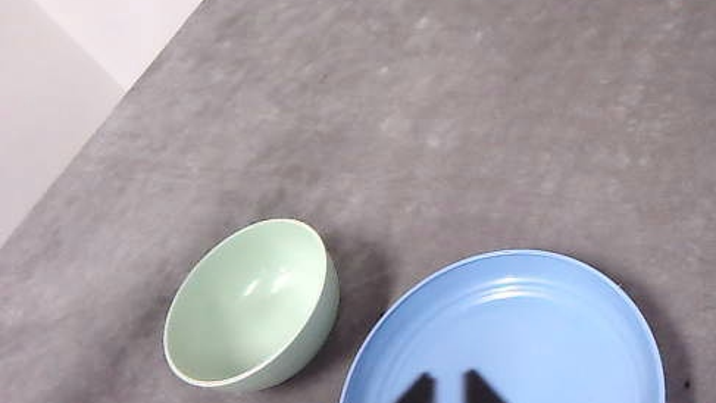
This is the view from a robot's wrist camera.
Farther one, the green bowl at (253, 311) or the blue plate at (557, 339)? My answer is the green bowl.
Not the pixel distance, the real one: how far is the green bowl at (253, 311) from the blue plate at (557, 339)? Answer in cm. About 25.7 cm.
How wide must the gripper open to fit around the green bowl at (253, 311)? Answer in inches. Best guess: 5.2 in.
